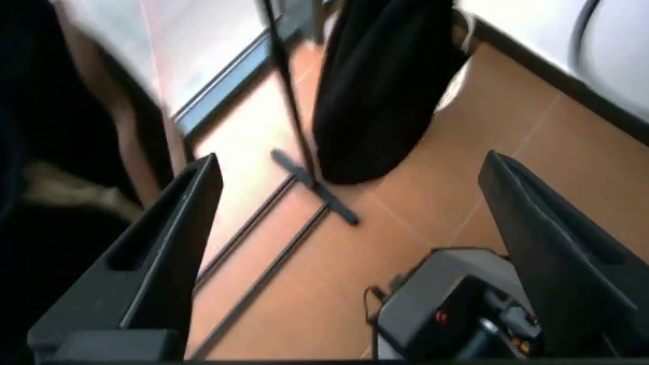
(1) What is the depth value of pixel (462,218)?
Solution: 125.9 centimeters.
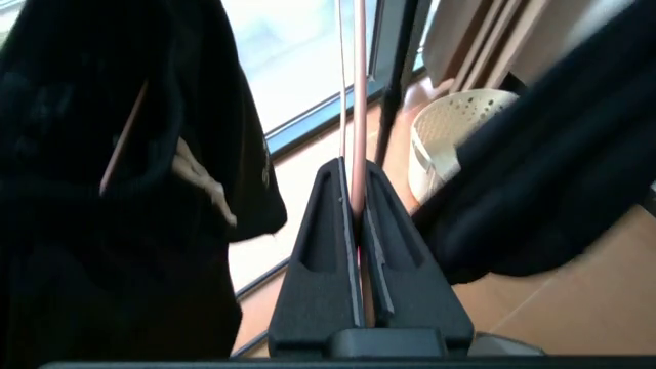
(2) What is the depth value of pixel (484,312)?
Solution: 113.2 centimeters.
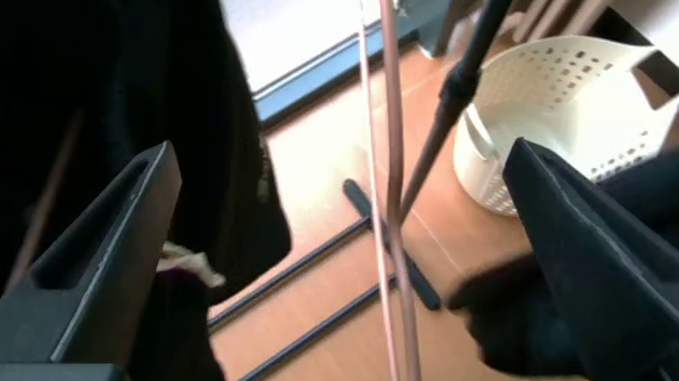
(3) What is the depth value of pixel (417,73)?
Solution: 144.6 centimeters.
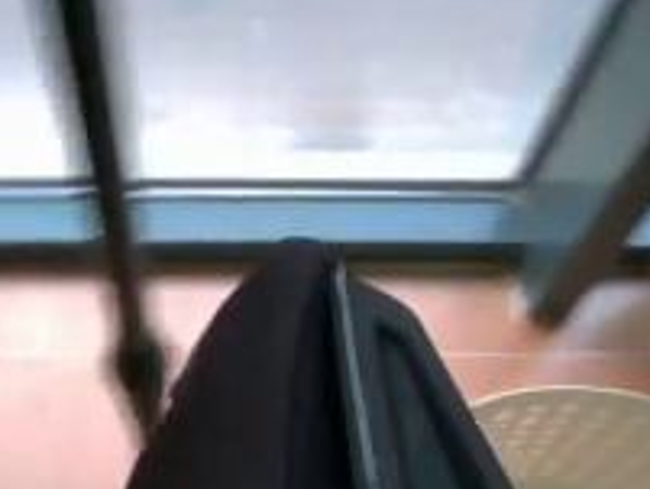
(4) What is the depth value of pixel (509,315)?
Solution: 153.8 centimeters.
